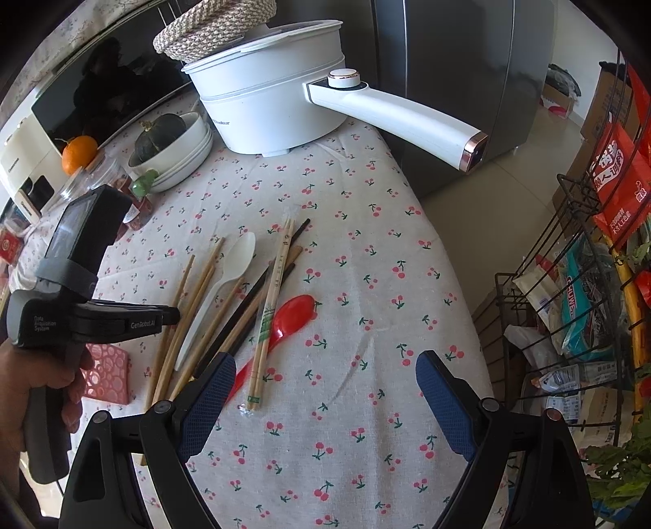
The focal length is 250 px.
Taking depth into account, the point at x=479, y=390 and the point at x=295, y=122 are thirty-six centimetres apart.
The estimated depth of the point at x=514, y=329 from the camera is twenty-four centimetres.
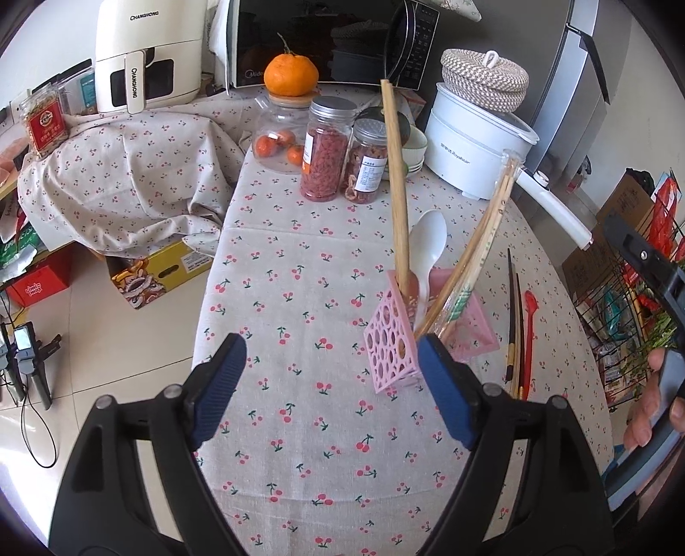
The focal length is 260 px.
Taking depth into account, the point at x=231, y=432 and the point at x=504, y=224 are fifty-five centimetres apart.
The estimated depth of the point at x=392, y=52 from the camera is forty-three centimetres.
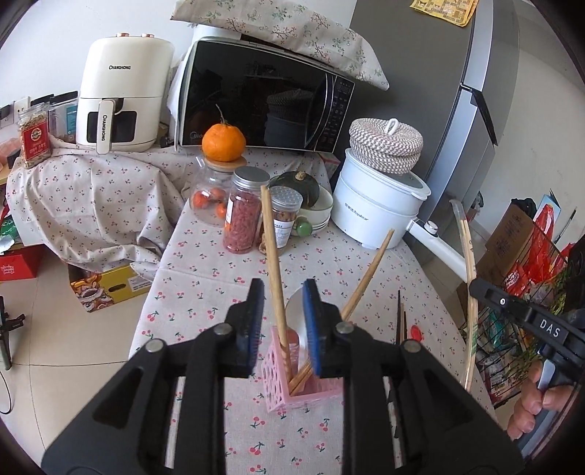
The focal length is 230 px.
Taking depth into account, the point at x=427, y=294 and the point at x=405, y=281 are seven centimetres apart.
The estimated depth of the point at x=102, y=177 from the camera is thirty-seven centimetres.
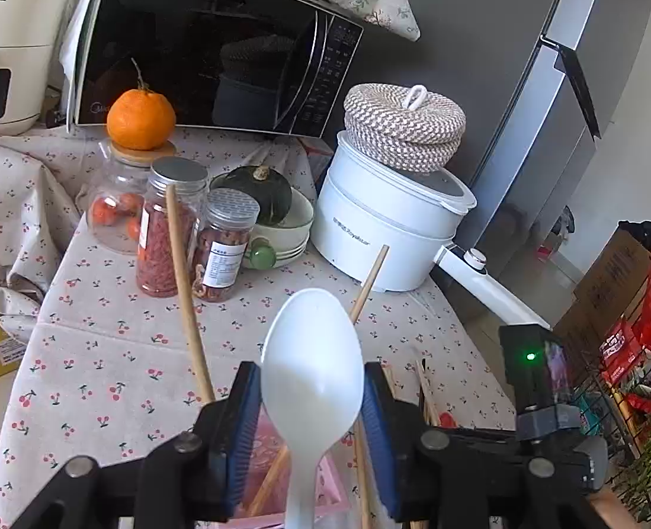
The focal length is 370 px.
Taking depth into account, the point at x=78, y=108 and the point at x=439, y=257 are fifty-five centimetres apart.
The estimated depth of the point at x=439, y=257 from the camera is fifty-three centimetres.
